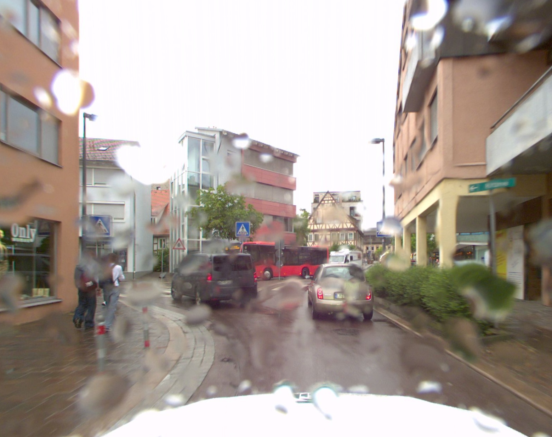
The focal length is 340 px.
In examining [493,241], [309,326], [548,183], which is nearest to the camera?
[309,326]

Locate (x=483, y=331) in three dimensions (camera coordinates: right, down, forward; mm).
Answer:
(3793, 2023, 5756)

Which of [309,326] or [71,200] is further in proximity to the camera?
[71,200]

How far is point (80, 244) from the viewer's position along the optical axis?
11.0 meters

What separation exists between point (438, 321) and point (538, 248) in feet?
17.5

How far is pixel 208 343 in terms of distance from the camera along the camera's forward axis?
640 centimetres

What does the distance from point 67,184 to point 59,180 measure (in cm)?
33

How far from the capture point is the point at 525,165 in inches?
323

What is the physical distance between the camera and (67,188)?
10912 mm

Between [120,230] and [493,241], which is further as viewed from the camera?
[493,241]

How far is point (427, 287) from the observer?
23.3ft

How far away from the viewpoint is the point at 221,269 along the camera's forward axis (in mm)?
11310

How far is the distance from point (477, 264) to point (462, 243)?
2966 centimetres

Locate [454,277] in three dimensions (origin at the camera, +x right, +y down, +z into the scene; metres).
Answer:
(3.54, 1.14, 6.42)

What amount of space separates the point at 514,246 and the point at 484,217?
3.49 meters

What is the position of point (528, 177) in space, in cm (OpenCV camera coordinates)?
(682, -107, 891)

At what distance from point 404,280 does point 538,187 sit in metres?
4.43

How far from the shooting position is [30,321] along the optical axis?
353 inches

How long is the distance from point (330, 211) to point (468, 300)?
54.2 m

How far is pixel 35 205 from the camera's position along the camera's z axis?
375 inches

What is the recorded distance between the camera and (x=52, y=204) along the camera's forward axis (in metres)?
10.2

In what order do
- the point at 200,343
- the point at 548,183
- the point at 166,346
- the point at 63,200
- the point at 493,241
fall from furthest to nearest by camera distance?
the point at 493,241 > the point at 63,200 > the point at 548,183 > the point at 200,343 > the point at 166,346

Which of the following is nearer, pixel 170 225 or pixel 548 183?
pixel 548 183
